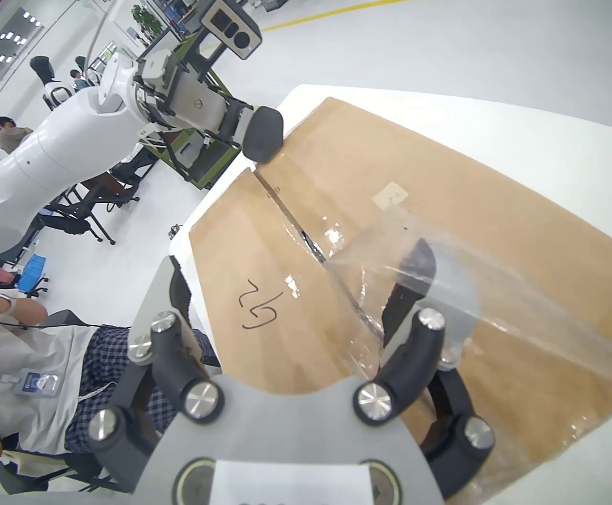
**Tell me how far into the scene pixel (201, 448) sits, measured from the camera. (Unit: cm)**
5.0 cm.

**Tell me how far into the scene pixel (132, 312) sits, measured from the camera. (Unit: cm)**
161.6 cm.

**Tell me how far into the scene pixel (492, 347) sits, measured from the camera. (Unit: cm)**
9.9 cm.

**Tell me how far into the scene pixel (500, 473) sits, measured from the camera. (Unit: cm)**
8.8 cm.

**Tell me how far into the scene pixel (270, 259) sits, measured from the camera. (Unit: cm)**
20.5 cm.

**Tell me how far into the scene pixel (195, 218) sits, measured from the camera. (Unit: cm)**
61.5 cm.

